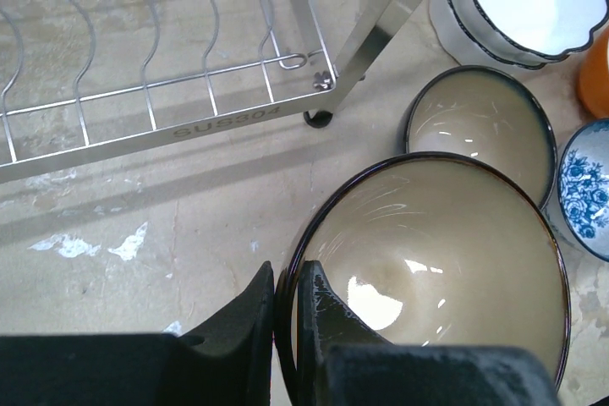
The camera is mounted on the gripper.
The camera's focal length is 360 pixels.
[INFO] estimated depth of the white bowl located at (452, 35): 30 centimetres
